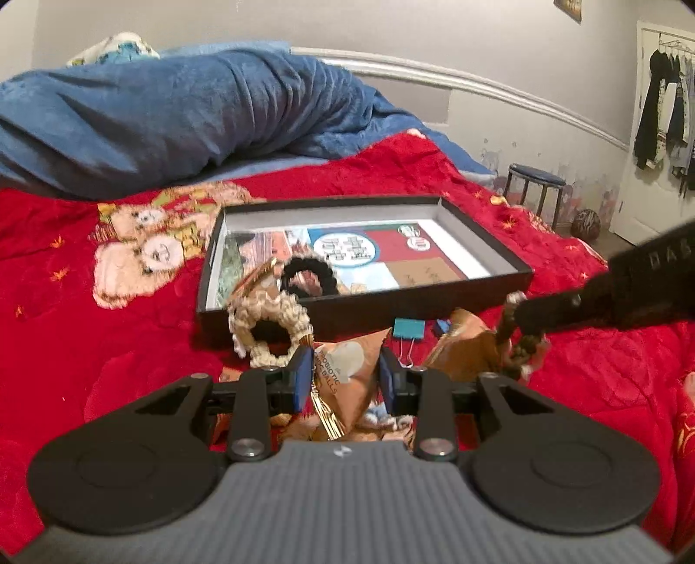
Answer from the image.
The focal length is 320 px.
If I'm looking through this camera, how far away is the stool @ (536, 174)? The distance between the lens and the stool @ (536, 174) is 125 cm.
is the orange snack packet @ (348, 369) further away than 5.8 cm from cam yes
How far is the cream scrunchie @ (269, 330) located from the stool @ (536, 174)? The direct distance between the cream scrunchie @ (269, 330) and the stool @ (536, 174) works out to 148 cm.
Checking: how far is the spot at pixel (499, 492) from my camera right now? The distance from the camera to the spot at pixel (499, 492) is 4 cm.
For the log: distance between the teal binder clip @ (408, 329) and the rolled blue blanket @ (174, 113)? The distance from the teal binder clip @ (408, 329) to the rolled blue blanket @ (174, 113) is 56 cm.
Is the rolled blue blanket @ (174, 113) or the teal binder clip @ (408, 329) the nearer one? Looking at the rolled blue blanket @ (174, 113) and the teal binder clip @ (408, 329), the camera sits closer to the teal binder clip.
